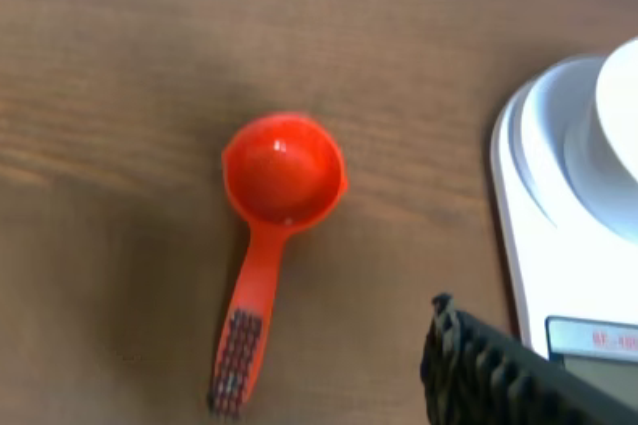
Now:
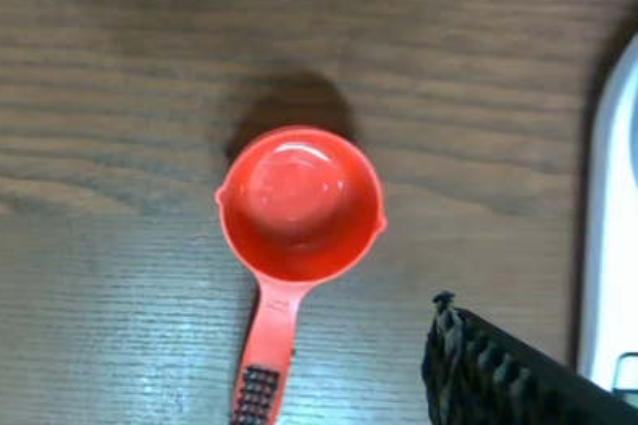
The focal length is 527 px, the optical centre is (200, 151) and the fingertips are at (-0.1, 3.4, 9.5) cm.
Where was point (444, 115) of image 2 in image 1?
[386, 150]
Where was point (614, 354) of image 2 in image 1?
[542, 319]
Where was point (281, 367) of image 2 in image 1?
[265, 311]
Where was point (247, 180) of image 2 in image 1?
[244, 149]
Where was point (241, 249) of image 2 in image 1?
[238, 198]
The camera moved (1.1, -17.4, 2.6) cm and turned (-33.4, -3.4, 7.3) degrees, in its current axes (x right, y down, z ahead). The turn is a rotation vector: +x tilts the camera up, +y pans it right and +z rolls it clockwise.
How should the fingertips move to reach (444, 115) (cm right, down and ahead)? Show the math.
In image 1: (386, 150)
Lens distortion: small
Corrected for the turn = (386, 150) rotated by (33.4, 3.4, -7.3) degrees = (443, -238)
Shift in y = -238 − 115 = -353 px
Pixels from centre = -238 − 151 = -389 px
Depth = (focal length × move down − pixels from centre × move ahead) / shift = (527 × (-17.4) − (-389) × 2.6) / (-353) = (-9169.8 − (-1011.4)) / (-353) = -8158.4 / (-353) = 23.1 cm
Right of the camera = (x − centre x) × depth / focal length = (444 − 200) × 23.1 / 527 = 10.7 cm
Down from the camera = (y − centre y) × depth / focal length = (115 − 151) × 23.1 / 527 = -1.6 cm
Offset = (right, down, depth) − fingertips = (10.7, -1.6, 23.1) − (-0.1, 3.4, 9.5) = (10.8, -5.0, 13.6) cm
Between the fingers? no
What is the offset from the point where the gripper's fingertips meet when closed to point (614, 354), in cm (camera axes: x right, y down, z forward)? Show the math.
In image 1: (542, 319)
Lens distortion: small
Corrected for the turn = (542, 319) rotated by (33.4, 3.4, -7.3) degrees = (593, -47)
Shift in y = -47 − 354 = -401 px
Pixels from centre = -47 − 151 = -198 px
Depth = (focal length × move down − pixels from centre × move ahead) / shift = (527 × (-17.4) − (-198) × 2.6) / (-401) = (-9169.8 − (-514.8)) / (-401) = -8655 / (-401) = 21.6 cm
Right of the camera ≈ 17.3 cm
Down from the camera ≈ 8.5 cm
Offset = (right, down, depth) − fingertips = (17.3, 8.5, 21.6) − (-0.1, 3.4, 9.5) = (17.4, 5.1, 12.1) cm
Between the fingers? no
